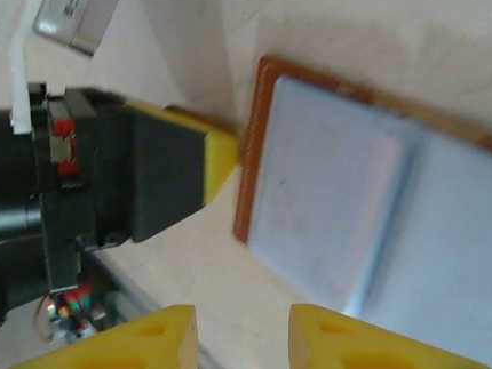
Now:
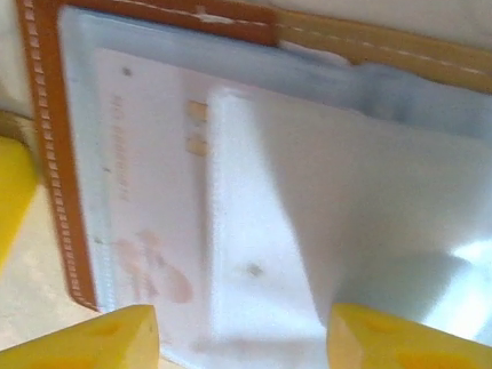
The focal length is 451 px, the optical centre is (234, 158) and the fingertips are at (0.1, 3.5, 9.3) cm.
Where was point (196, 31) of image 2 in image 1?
[337, 94]
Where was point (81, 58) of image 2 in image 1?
[280, 101]
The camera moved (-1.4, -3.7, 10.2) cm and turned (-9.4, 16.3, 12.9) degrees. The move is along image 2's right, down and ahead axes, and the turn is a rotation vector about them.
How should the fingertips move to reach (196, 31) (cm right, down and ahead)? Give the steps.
Match in image 1: (337, 94)
Lens distortion: small
Corrected for the turn = (337, 94) rotated by (9.4, -16.3, -12.9) degrees = (184, 11)
Shift in y = 11 - 31 = -20 px
Pixels from centre = 11 - 158 = -147 px
Depth = (focal length * move down - pixels from centre * move ahead) / shift = (451 * (-3.7) - (-147) * 10.2) / (-20) = (-1668.7 - (-1499.4)) / (-20) = -169.3 / (-20) = 8.5 cm
Right of the camera = (x - centre x) * depth / focal length = (196 - 234) * 8.5 / 451 = -0.7 cm
Down from the camera = (y - centre y) * depth / focal length = (31 - 158) * 8.5 / 451 = -2.4 cm
From the fingertips = (right, down, depth) - fingertips = (-0.7, -2.4, 8.5) - (0.1, 3.5, 9.3) = (-0.8, -5.9, -0.8) cm
Between the fingers? no
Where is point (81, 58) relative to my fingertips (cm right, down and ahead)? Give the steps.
Match in image 1: (280, 101)
Lens distortion: small
Corrected for the turn = (280, 101) rotated by (9.4, -16.3, -12.9) degrees = (127, 28)
Shift in x = 127 - 81 = 46 px
Pixels from centre = 127 - 234 = -107 px
Depth = (focal length * move right - pixels from centre * move ahead) / shift = (451 * (-1.4) - (-107) * 10.2) / 46 = (-631.4 - (-1091.4)) / 46 = 460 / 46 = 10.0 cm
Right of the camera = (x - centre x) * depth / focal length = (81 - 234) * 10.0 / 451 = -3.4 cm
Down from the camera = (y - centre y) * depth / focal length = (58 - 158) * 10.0 / 451 = -2.2 cm
From the fingertips = (right, down, depth) - fingertips = (-3.4, -2.2, 10.0) - (0.1, 3.5, 9.3) = (-3.5, -5.7, 0.7) cm
Between the fingers? no
